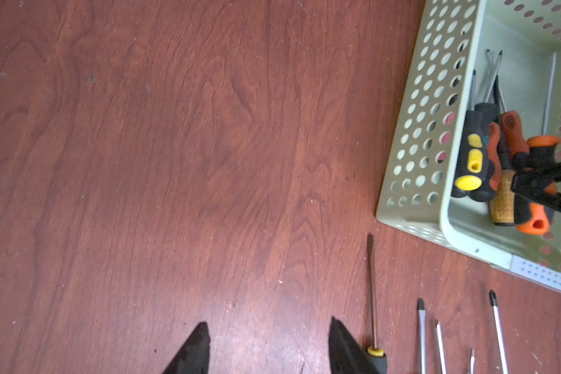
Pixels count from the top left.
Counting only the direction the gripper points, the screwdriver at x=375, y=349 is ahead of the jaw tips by 2.9 inches.
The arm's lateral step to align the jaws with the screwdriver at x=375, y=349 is 3.7 inches right.
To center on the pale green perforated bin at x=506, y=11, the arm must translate right.
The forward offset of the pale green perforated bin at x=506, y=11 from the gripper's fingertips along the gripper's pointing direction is 10.9 inches.
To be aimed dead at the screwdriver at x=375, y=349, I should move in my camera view down.
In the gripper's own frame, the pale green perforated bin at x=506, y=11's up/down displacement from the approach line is 5.4 inches up.
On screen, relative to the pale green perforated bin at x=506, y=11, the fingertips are lower.
